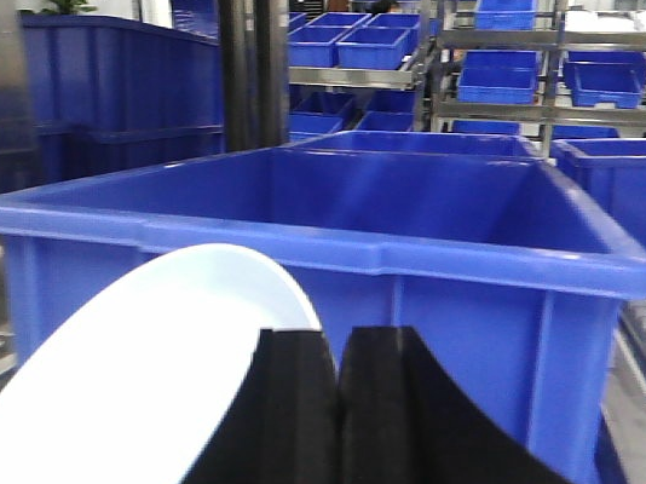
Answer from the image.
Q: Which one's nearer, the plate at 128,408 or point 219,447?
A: point 219,447
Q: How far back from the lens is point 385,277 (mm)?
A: Its depth is about 300 mm.
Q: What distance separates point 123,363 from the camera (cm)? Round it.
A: Depth: 27 cm.
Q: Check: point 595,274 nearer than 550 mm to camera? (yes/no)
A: Yes
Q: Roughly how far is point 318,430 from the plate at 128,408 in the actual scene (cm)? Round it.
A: approx 20 cm
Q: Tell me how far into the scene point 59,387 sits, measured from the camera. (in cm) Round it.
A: Roughly 26 cm from the viewpoint.
